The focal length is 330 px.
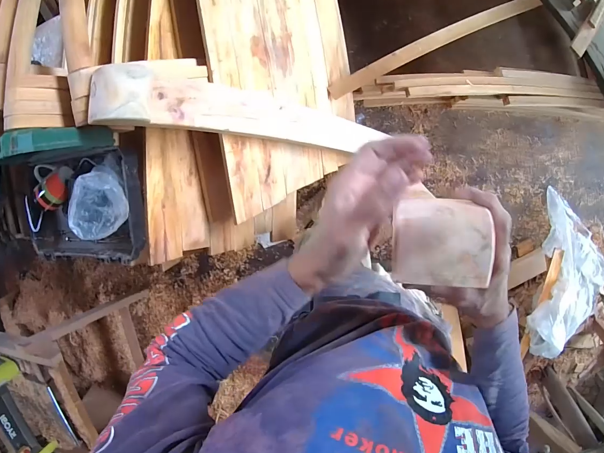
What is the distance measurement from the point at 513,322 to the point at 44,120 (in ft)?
2.58

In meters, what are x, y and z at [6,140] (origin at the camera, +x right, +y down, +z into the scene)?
(-0.438, -0.148, 0.338)

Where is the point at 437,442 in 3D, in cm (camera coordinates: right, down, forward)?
(12.8, 18.0, 22.5)

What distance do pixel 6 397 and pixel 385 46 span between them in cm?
232.2

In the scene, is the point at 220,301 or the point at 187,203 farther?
the point at 187,203

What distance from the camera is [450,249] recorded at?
273 millimetres

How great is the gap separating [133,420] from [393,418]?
0.699 feet

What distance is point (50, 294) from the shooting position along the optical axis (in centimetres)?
168.5

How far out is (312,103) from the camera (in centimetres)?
94.5

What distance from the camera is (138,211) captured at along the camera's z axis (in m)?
0.65

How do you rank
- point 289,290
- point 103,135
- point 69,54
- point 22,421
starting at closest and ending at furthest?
point 289,290
point 69,54
point 103,135
point 22,421

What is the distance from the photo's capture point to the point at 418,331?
403 millimetres

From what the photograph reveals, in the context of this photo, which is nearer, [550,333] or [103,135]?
[103,135]

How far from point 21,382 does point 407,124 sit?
6.760 ft

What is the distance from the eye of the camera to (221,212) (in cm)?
86.6

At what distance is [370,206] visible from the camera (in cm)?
24.2

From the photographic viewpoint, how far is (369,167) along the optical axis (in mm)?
280

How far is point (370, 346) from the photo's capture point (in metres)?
0.33

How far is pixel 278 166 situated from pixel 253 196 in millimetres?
122

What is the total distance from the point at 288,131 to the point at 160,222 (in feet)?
1.23

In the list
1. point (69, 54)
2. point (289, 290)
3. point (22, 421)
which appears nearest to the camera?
point (289, 290)

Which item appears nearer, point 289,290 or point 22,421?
point 289,290

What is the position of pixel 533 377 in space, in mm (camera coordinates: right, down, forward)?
(1349, 776, 1371)
